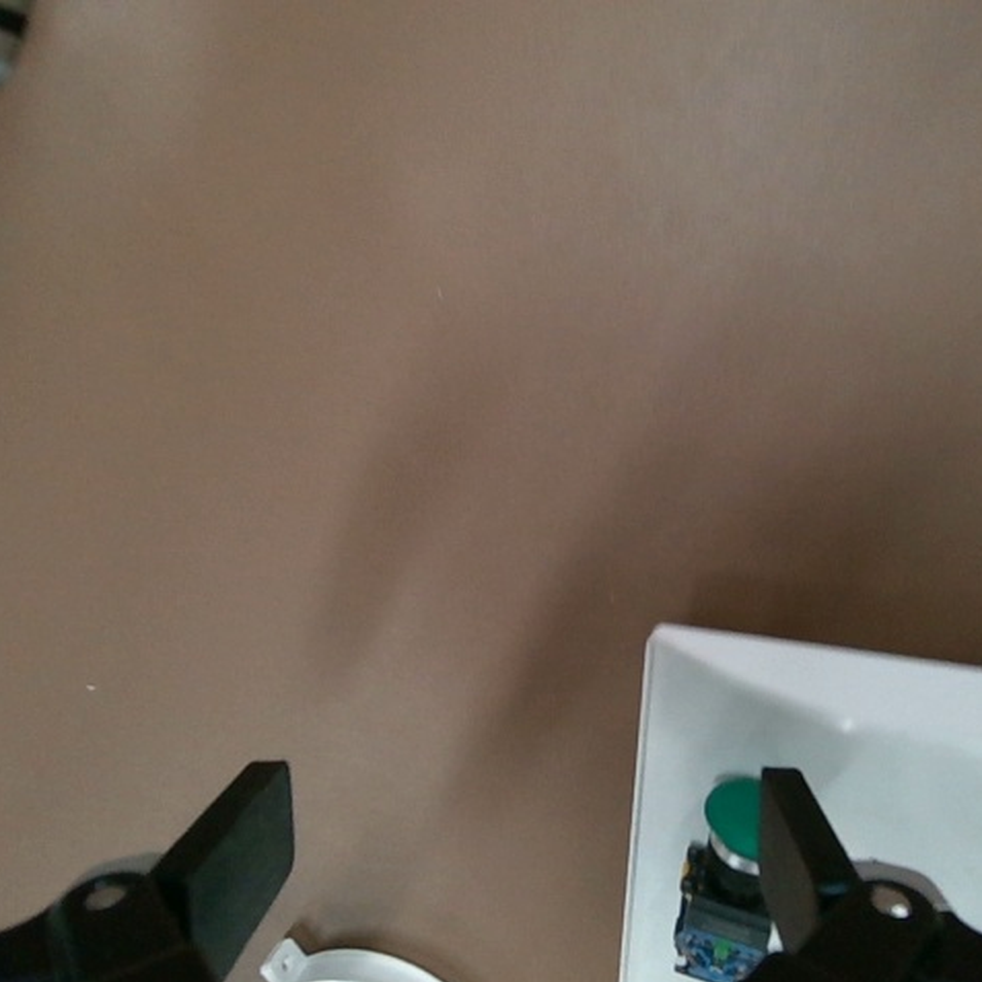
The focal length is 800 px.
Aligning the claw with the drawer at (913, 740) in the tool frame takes 13.0 cm to the right and 4.1 cm down.
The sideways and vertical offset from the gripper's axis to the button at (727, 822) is 6.6 cm to the right and 7.8 cm down.
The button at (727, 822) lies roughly 16.3 cm from the fingertips.
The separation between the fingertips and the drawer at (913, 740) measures 17.9 cm.
